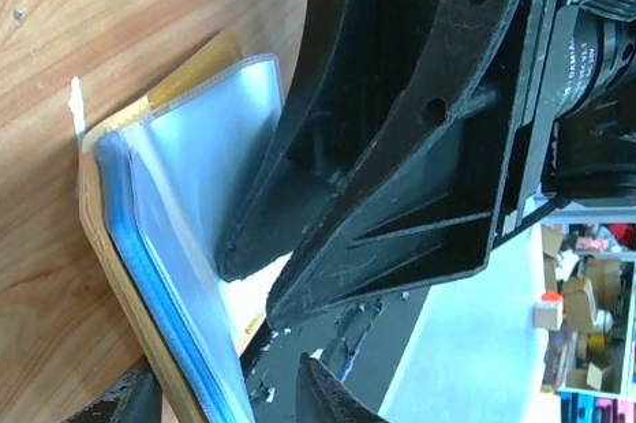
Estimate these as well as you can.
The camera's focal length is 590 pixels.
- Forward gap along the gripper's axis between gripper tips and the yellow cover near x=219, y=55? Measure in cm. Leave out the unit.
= 12.9
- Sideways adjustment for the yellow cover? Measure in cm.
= left by 0.5
